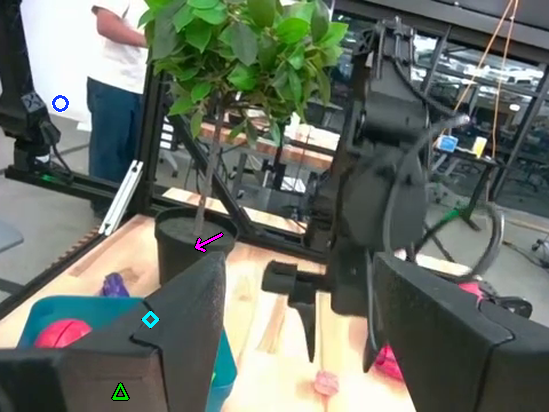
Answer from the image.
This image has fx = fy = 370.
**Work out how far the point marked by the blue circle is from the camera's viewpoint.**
Approximately 3841 mm.

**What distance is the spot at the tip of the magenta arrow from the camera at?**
Approximately 483 mm.

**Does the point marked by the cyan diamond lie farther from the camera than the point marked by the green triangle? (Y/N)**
Y.

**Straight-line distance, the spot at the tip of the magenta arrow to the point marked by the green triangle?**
Approximately 447 mm.

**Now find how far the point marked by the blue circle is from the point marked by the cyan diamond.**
Approximately 4504 mm.

